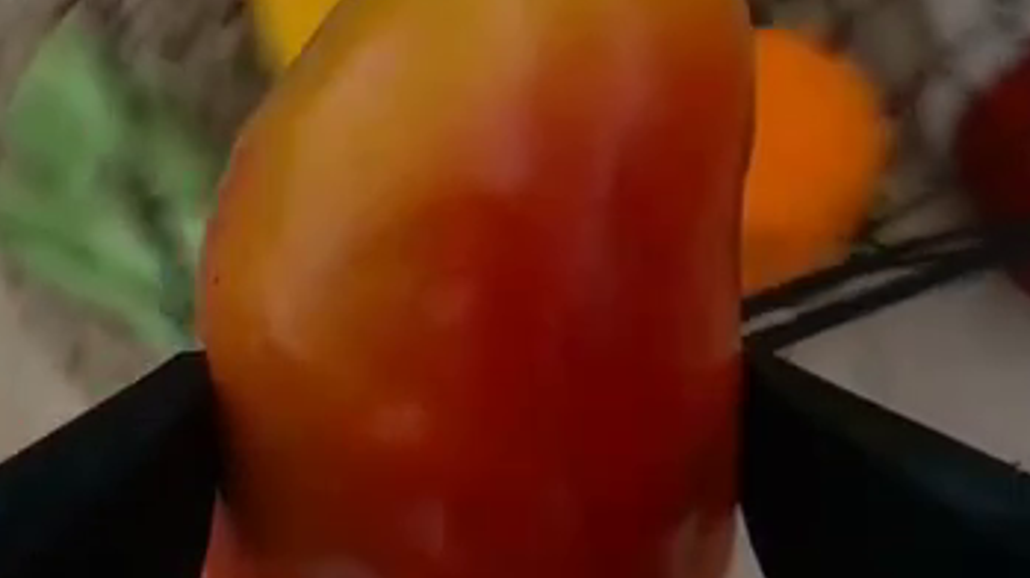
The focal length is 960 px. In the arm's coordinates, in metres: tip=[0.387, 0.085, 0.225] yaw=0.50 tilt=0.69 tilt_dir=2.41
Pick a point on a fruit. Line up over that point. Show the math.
Fruit: pixel (479, 317)
Spot straight below the gripper: (490, 405)
Error right in the image ~ 0.004 m
Error up in the image ~ 0.005 m
Image right, in the arm's axes = (cos(yaw), sin(yaw)) = (cos(0.50), sin(0.50)) = (0.878, 0.479)
Image up, in the arm's axes = (-sin(yaw), cos(yaw)) = (-0.479, 0.878)
Move = error right * image right + error up * image up = 0.004 * (0.878, 0.479) + 0.005 * (-0.479, 0.878) = (0.001, 0.006) m
Goal = tip + move = (0.387, 0.085) + (0.001, 0.006) = (0.388, 0.091) m
Length of the move = sqrt(0.001**2 + 0.006**2) = 0.006 m
Lined up before the move (within 0.02 m)? 0.006 < 0.02, so yes
